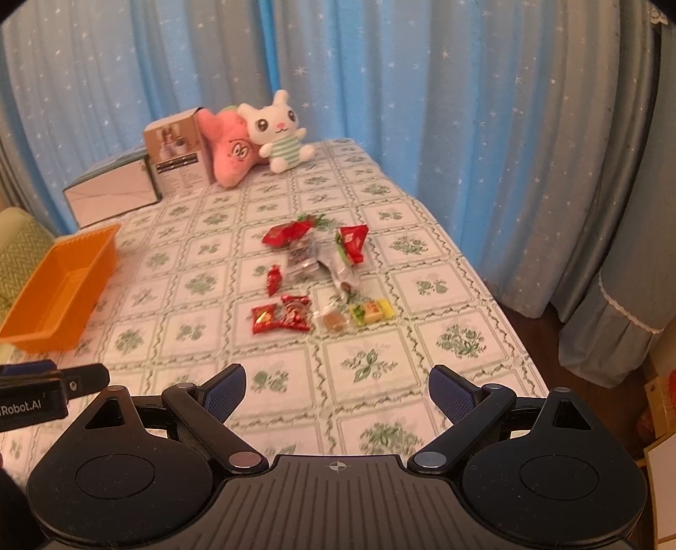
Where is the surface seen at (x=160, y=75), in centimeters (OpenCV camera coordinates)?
(-56.9, -70.2, 71.9)

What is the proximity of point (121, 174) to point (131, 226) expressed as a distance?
0.145 m

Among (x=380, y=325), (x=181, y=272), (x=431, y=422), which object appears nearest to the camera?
(x=431, y=422)

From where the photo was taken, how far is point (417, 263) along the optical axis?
414 millimetres

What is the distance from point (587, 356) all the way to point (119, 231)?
156.6 centimetres

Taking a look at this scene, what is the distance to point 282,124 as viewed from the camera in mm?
610

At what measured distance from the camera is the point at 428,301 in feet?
1.192

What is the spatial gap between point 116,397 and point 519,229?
1.270 meters

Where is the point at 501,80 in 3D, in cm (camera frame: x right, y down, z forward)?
(48.7, -62.8, 68.6)

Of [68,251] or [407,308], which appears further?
[68,251]

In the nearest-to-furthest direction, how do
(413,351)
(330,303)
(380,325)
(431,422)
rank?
(431,422) → (413,351) → (380,325) → (330,303)

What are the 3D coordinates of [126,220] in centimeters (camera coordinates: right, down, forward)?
(-50.1, -17.2, 61.7)

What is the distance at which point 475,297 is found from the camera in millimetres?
359

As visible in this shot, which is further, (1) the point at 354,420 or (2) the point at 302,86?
(2) the point at 302,86

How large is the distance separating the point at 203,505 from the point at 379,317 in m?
0.313

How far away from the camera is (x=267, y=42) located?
0.629 meters

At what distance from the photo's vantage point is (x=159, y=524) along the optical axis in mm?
35

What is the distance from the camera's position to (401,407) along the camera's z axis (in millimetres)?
273

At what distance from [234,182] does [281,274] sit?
0.333m

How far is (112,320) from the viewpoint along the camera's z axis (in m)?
0.386

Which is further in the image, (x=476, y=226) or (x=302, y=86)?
(x=476, y=226)

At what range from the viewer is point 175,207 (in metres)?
0.618

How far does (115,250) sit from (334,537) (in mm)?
611
